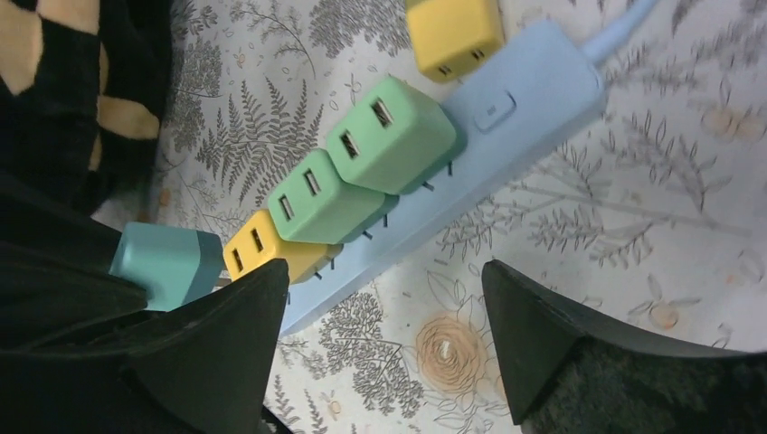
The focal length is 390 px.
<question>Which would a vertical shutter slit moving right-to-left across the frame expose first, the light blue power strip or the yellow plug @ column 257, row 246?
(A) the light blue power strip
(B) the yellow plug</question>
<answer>A</answer>
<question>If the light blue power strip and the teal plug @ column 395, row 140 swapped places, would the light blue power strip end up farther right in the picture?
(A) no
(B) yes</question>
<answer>A</answer>
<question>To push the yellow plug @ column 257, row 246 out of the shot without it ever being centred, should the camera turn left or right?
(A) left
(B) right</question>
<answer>B</answer>
